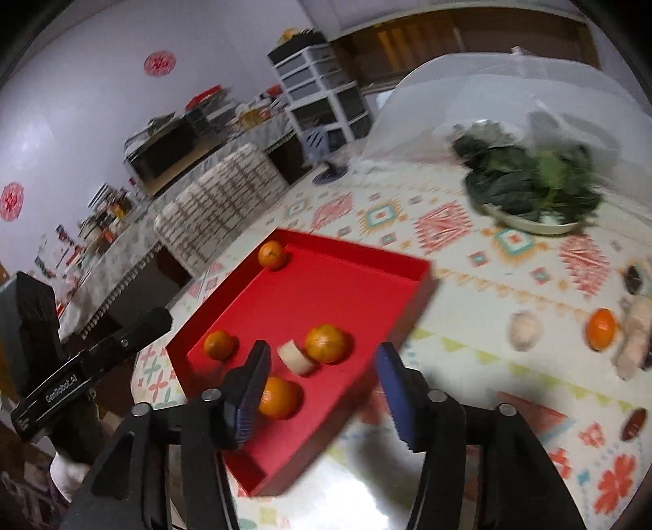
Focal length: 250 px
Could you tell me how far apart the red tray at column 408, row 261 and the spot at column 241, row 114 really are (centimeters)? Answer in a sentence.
In the real scene, the red tray at column 408, row 261 and the spot at column 241, row 114 are separated by 153.2 centimetres, point to point.
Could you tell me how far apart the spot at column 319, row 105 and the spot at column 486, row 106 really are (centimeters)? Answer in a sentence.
In the real scene, the spot at column 319, row 105 and the spot at column 486, row 106 are separated by 115.0 centimetres, point to point.
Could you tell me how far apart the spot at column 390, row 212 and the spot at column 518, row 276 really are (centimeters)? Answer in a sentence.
In the real scene, the spot at column 390, row 212 and the spot at column 518, row 276 are separated by 19.2 centimetres, point to point.
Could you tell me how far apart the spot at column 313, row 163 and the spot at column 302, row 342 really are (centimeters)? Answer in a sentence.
In the real scene, the spot at column 313, row 163 and the spot at column 302, row 342 are separated by 37.5 centimetres, point to point.
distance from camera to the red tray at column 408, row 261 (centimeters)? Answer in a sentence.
Seen from the camera, the red tray at column 408, row 261 lies at a depth of 21.5 centimetres.
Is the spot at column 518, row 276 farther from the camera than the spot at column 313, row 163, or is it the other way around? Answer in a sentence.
Of the spot at column 518, row 276 and the spot at column 313, row 163, the more distant from the viewpoint is the spot at column 313, row 163.
